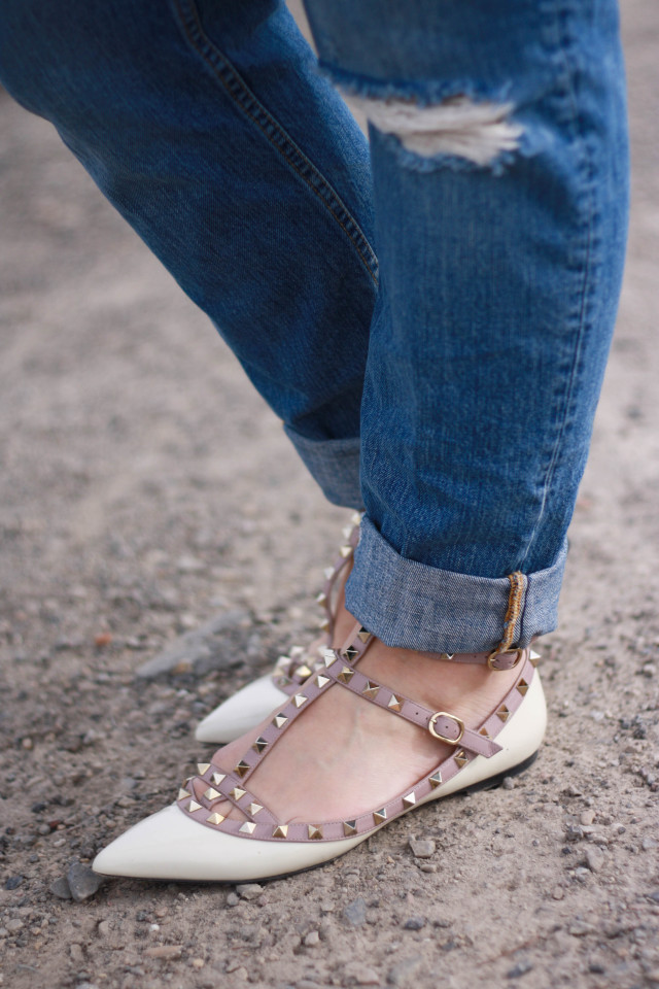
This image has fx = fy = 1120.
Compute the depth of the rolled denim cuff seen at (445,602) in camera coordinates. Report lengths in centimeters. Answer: It's 56.4 centimeters away.
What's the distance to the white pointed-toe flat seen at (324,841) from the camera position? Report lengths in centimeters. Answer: Estimated at 59.7 centimeters.
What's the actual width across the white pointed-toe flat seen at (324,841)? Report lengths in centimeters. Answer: It measures about 8.8 centimeters.
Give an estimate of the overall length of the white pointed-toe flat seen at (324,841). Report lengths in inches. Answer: That's around 10.2 inches.
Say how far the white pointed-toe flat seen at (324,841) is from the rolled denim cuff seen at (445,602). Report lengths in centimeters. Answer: Around 14.8 centimeters.
